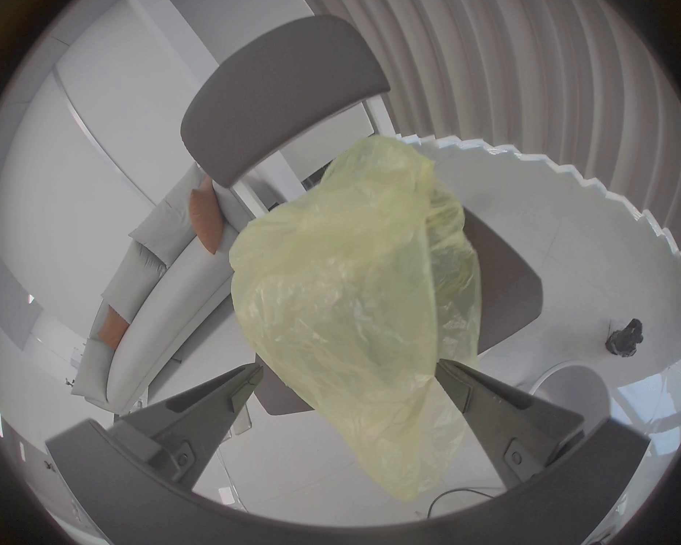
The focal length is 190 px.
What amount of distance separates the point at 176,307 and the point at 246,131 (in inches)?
43.19

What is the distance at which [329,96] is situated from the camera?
25.7cm

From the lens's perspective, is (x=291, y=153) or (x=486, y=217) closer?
(x=486, y=217)

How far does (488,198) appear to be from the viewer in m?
0.749

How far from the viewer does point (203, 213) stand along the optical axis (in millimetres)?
705

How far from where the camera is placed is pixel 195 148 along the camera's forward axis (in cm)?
27.2

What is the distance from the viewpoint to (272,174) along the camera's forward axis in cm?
89.4

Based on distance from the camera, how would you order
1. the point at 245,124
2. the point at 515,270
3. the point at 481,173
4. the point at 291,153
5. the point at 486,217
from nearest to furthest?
the point at 515,270, the point at 245,124, the point at 486,217, the point at 481,173, the point at 291,153

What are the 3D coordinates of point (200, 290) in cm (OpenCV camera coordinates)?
(-78.7, 10.3, 91.3)

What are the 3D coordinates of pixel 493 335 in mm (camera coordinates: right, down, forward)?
(151, 62, 149)

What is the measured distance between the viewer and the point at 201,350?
1.079 metres

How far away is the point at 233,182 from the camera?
0.341 m

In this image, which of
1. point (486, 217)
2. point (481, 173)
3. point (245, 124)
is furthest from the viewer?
point (481, 173)

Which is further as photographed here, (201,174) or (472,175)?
(201,174)

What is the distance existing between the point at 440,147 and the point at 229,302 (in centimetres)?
197.0

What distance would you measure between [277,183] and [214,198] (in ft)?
1.100

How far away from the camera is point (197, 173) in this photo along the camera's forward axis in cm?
102.8

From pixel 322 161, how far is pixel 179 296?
162.7 centimetres

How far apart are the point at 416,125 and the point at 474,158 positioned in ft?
2.096

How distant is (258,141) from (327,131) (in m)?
1.631

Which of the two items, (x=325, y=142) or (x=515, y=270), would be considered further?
(x=325, y=142)

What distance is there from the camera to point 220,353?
0.979 metres

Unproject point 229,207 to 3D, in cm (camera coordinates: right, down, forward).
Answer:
(-54.3, -31.9, 81.9)
